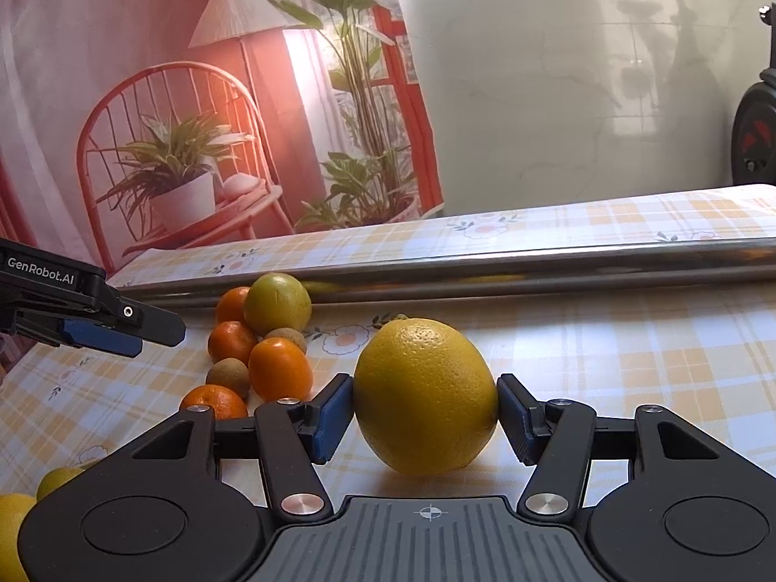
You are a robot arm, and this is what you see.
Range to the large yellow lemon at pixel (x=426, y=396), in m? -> Around 0.118 m.
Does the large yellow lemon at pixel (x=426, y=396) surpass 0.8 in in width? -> Yes.
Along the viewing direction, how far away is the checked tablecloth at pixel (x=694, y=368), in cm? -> Somewhere near 17.2 cm.
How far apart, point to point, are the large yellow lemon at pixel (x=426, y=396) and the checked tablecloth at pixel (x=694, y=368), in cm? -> Around 14.4 cm.
